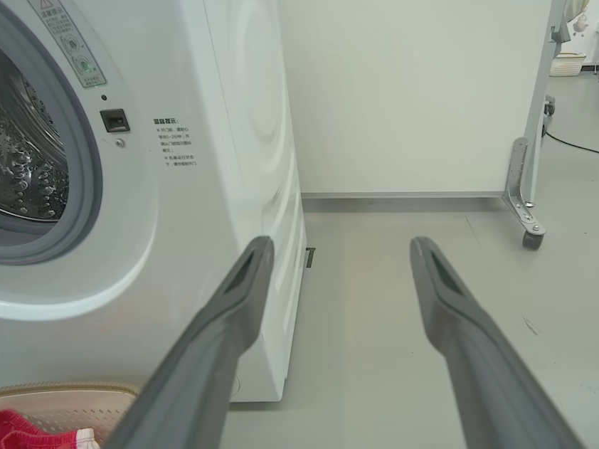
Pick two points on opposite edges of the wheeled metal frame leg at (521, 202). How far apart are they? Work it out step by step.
Actual span ≈ 25.0 cm
Edge pixels: (512, 150), (530, 248)
Span in the image = √((530 - 512)² + (248 - 150)²) = 100 px
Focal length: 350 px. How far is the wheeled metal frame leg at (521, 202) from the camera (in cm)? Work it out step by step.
Distance = focal length × actual span / span in the image = 350 × 25.0 / 100 = 87.5 cm
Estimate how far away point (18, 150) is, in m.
0.63
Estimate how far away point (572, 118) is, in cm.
165.7
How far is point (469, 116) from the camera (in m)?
0.85
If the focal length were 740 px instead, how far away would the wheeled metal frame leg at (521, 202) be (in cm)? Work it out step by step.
Distance = focal length × actual span / span in the image = 740 × 25.0 / 100 = 185.0 cm
